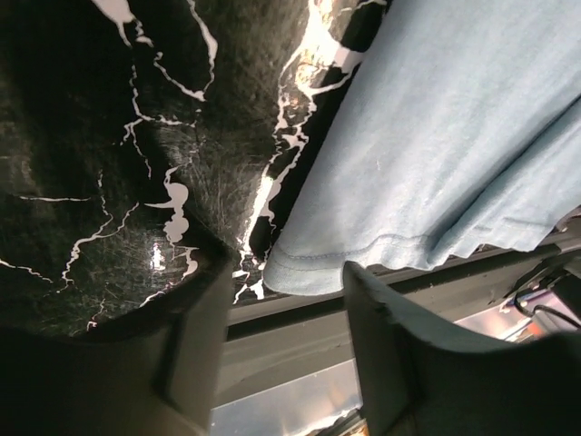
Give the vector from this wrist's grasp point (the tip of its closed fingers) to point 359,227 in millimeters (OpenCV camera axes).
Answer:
(31, -17, 3)

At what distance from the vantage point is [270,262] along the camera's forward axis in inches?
6.11

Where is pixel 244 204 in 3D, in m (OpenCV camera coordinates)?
(-0.017, -0.006, 0.129)

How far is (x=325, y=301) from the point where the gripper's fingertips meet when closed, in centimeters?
10.0

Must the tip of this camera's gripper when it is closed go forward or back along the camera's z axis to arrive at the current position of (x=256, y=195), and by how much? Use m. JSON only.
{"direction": "back", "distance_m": 0.021}

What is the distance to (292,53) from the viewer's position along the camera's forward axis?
0.303ft

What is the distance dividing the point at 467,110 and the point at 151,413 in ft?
0.454

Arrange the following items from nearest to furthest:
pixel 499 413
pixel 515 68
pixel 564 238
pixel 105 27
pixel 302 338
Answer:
pixel 499 413 → pixel 105 27 → pixel 515 68 → pixel 302 338 → pixel 564 238

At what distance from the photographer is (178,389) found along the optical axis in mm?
77

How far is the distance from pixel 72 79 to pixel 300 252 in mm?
98

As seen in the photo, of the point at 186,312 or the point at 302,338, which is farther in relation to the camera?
the point at 302,338

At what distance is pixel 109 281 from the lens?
0.428ft

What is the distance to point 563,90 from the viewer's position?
15.1 centimetres

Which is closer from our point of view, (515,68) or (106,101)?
(106,101)

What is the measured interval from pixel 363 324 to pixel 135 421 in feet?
0.215

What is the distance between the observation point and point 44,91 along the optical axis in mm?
76

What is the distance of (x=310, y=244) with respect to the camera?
0.147 meters

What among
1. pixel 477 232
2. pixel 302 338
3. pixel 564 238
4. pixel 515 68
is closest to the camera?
pixel 515 68

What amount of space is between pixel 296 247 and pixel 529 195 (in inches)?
6.56

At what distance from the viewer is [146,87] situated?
0.084 meters

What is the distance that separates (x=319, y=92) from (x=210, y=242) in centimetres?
6.9

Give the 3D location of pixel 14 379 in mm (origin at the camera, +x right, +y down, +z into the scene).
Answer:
(-29, 16, 36)

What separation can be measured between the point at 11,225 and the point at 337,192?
3.96 inches

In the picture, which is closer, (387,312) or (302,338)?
(387,312)

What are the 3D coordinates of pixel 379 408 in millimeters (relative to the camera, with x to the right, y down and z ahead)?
(22, 47, 87)

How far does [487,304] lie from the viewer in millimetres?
454

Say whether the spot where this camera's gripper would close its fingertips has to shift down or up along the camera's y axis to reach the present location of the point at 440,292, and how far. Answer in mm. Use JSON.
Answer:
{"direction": "down", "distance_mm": 47}
